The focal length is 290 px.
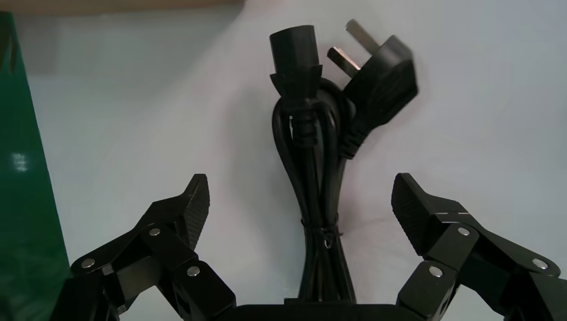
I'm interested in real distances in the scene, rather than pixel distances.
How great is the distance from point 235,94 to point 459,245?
0.169 metres

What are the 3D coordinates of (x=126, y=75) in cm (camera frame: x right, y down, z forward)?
(-13.4, -7.5, 24.6)

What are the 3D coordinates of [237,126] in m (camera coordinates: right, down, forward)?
(-0.035, -0.028, 0.219)

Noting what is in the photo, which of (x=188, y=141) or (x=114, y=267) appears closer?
(x=114, y=267)

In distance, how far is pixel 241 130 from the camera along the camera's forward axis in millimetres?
219

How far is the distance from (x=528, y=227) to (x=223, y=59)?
0.220m

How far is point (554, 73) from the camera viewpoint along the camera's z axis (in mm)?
146

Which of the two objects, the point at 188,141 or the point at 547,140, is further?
the point at 188,141

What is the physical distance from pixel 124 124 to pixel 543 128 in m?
0.301

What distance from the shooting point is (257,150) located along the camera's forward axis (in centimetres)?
21.8

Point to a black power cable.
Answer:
(314, 174)

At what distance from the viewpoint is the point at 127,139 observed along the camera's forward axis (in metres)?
0.265

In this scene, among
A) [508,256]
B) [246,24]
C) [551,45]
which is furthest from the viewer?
[246,24]

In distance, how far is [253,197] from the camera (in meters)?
0.232

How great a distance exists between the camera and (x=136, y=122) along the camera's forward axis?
0.255 meters

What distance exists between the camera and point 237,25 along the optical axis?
200 mm

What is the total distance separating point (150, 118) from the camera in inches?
9.77

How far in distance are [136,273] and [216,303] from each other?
0.135 feet
